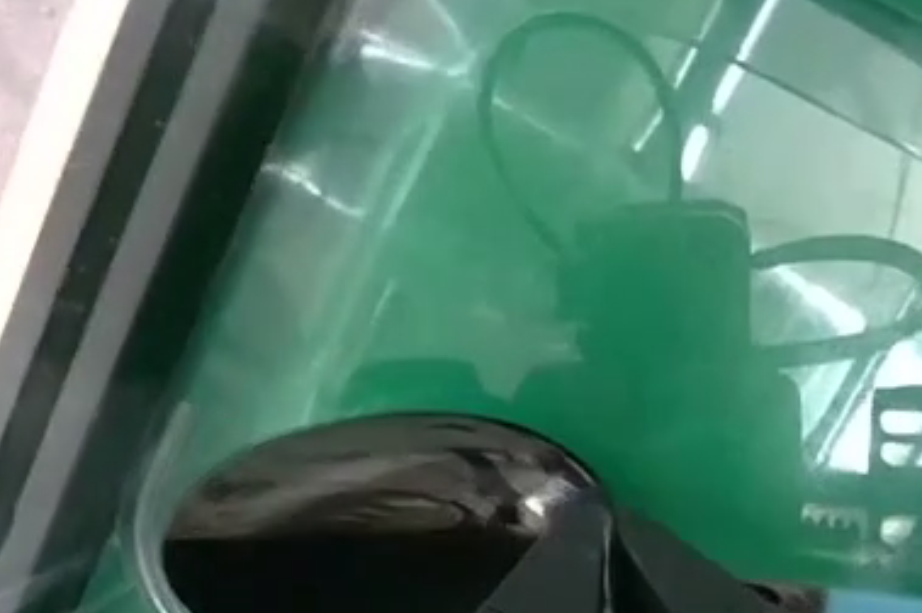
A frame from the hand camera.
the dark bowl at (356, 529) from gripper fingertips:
3.6 centimetres
